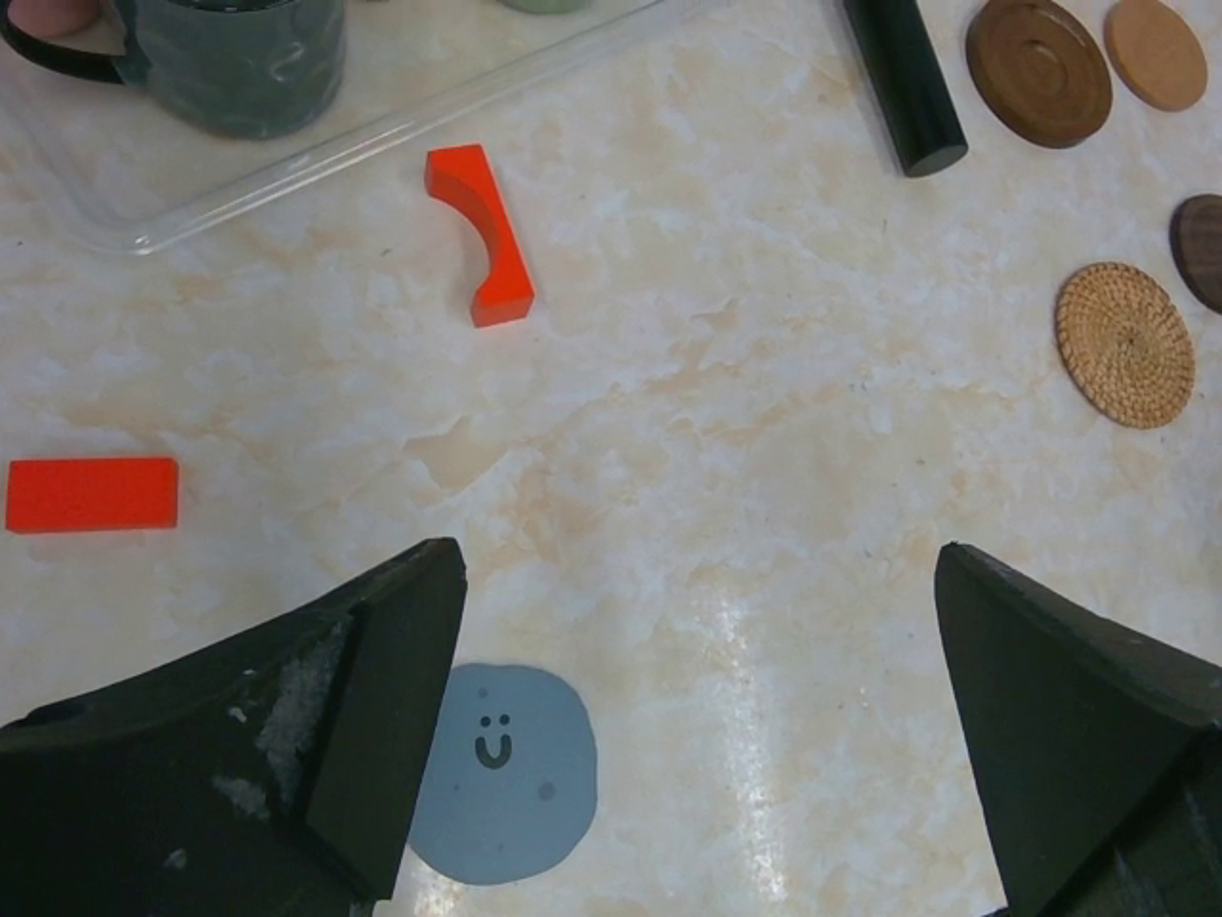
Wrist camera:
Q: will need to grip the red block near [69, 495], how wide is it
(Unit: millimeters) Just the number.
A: 26
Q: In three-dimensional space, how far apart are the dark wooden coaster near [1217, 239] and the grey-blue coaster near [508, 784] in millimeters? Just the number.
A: 561
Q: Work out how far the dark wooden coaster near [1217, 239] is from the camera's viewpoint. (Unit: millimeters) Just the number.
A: 556
